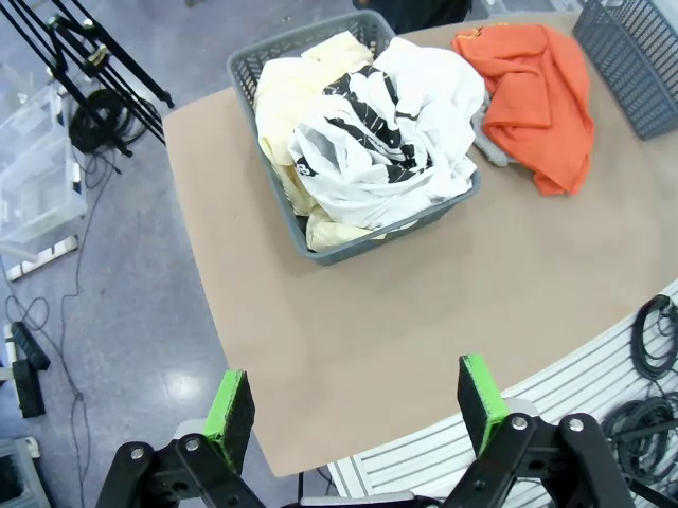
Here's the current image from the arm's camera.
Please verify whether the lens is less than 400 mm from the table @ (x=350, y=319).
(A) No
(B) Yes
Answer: A
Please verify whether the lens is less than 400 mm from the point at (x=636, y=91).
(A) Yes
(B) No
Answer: B
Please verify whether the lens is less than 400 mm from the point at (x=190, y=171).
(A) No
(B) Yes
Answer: A
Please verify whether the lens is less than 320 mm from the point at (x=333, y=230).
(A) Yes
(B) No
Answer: B
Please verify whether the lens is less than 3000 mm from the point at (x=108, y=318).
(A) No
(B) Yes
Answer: B
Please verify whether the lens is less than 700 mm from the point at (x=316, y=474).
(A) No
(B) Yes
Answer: A
